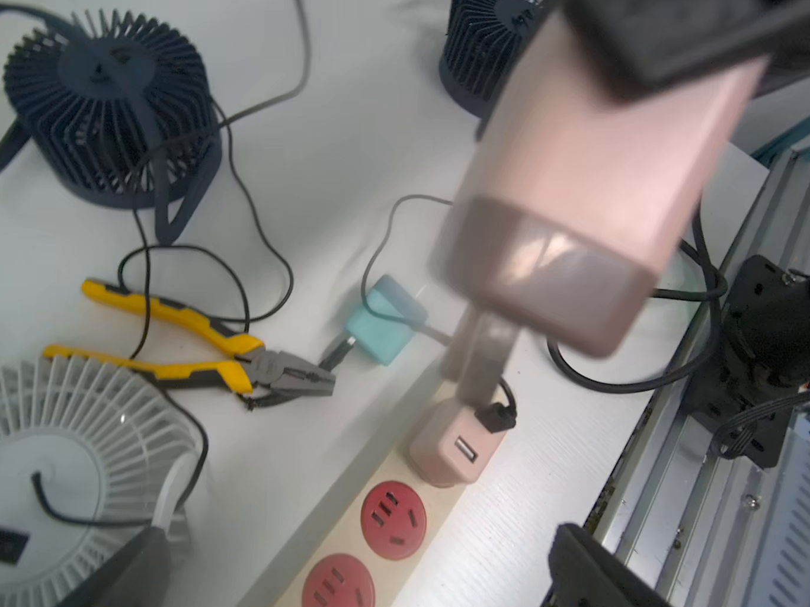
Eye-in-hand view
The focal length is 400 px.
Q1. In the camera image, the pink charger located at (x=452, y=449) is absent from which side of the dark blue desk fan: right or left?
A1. left

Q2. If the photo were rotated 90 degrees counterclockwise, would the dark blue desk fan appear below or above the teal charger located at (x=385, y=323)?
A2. below

